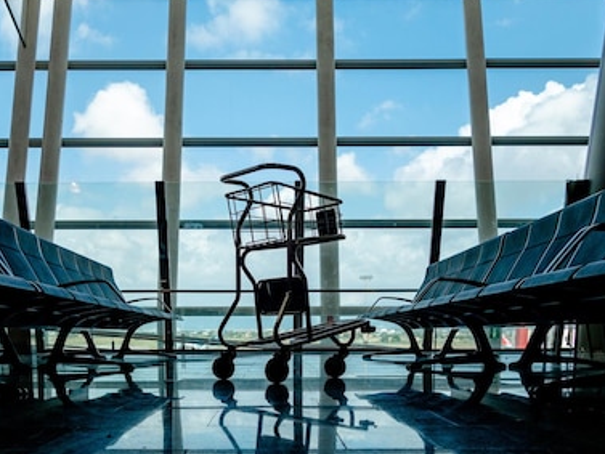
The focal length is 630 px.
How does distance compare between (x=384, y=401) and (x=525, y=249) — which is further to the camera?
(x=525, y=249)

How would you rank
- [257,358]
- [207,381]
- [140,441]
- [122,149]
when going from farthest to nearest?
[122,149], [257,358], [207,381], [140,441]

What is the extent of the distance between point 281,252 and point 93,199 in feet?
7.13

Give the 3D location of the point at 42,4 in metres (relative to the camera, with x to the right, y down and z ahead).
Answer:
(-3.92, -3.36, 9.46)

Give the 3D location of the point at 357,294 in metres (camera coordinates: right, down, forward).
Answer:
(0.60, 0.75, 7.07)

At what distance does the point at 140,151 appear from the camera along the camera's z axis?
887 centimetres

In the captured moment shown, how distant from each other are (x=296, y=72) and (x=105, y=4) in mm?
3099

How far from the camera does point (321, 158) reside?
881 cm

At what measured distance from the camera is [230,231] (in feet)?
21.0

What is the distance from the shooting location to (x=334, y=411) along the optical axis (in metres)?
2.34

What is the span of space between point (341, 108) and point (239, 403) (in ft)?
22.9

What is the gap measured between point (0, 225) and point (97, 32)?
6207 mm

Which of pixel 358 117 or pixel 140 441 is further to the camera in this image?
pixel 358 117

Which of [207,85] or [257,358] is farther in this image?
[207,85]

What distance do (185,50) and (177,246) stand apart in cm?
384

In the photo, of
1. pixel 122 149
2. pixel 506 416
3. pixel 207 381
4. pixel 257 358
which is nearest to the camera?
pixel 506 416

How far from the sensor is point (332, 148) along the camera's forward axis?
8872mm

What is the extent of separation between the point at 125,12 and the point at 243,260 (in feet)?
23.4

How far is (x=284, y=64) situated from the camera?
30.3 feet

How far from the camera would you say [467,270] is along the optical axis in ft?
16.6

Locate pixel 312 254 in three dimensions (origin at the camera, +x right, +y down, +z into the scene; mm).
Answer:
(112, 337, 7760)

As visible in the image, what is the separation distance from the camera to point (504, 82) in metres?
9.36

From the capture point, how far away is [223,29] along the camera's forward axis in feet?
30.7
